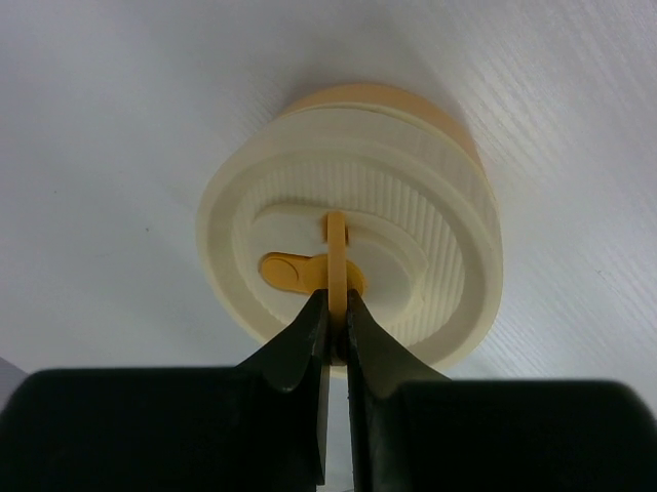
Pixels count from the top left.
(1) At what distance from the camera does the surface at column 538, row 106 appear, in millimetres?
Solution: The surface at column 538, row 106 sits about 161 mm away.
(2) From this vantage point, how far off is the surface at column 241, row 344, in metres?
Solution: About 0.292 m.
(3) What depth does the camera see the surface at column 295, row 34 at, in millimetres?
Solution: 164 mm from the camera.
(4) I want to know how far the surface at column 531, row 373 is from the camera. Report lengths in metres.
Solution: Depth: 0.250 m.
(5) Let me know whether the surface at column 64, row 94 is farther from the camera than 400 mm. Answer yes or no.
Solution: no
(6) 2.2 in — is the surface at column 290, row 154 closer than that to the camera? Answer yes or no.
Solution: no
